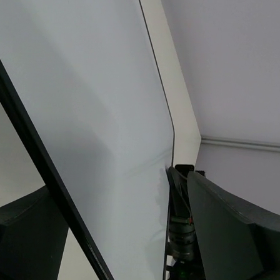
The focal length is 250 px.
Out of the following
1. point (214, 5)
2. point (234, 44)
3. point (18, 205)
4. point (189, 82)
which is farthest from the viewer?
point (189, 82)

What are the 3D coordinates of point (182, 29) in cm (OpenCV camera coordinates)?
(10.6, -27.5, 61.6)

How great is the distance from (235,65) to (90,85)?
61.0 centimetres

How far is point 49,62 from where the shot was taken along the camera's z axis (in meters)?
0.119

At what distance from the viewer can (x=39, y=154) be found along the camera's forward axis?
98 mm

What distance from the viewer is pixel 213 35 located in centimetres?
60.9

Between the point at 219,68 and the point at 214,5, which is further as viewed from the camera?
the point at 219,68

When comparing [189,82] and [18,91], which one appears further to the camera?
[189,82]

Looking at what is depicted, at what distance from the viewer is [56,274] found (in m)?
0.112

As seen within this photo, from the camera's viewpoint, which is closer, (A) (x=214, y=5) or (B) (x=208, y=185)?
(B) (x=208, y=185)

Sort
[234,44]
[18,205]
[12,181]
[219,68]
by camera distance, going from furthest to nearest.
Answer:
[219,68], [234,44], [12,181], [18,205]

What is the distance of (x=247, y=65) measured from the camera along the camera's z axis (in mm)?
658

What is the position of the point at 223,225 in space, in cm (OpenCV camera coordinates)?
(3.1, 3.2, 9.1)

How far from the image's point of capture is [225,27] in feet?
1.895

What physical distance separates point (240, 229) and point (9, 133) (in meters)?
0.240

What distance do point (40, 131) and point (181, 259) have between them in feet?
1.292

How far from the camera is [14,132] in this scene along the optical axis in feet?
0.829

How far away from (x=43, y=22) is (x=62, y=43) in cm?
1.6

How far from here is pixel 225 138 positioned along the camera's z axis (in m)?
1.045

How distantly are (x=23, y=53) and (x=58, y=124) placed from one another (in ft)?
0.110

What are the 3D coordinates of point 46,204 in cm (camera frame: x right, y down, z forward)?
(-3.9, 2.6, 9.9)

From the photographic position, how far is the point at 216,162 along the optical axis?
1.048m
